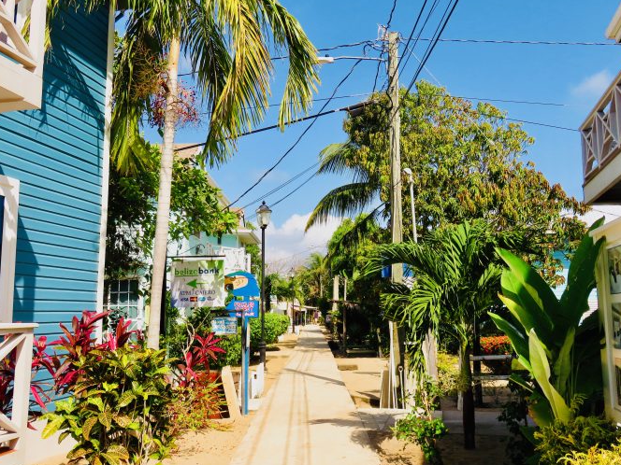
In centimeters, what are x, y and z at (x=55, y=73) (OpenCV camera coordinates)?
(-348, -218, 763)

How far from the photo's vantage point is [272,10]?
340 inches

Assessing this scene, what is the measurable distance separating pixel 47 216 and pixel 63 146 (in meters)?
1.06

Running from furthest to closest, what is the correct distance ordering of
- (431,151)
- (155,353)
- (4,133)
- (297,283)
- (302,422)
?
(297,283) > (431,151) > (302,422) > (4,133) > (155,353)

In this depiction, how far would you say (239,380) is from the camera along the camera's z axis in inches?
452

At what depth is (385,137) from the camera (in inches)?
788

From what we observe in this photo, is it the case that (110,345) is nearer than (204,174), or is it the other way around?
(110,345)

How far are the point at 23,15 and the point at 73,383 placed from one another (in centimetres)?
396

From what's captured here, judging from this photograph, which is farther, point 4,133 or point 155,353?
point 4,133

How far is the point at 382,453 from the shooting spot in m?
7.97

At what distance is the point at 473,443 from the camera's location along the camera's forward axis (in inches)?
304

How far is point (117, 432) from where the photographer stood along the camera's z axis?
489 centimetres

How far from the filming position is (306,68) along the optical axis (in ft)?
29.2

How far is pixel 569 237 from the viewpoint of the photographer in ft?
59.0

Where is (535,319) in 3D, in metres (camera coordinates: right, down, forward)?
(2.28, 0.89, 5.70)

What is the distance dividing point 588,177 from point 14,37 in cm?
719

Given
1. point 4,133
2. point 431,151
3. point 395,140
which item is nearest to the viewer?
point 4,133

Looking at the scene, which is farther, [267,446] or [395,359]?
[395,359]

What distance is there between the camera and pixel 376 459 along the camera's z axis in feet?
24.9

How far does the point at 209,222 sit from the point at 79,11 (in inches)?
193

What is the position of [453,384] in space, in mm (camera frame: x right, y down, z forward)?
(2216, 2361, 8738)

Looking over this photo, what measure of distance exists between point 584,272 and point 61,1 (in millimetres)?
7394

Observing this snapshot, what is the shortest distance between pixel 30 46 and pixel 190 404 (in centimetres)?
495
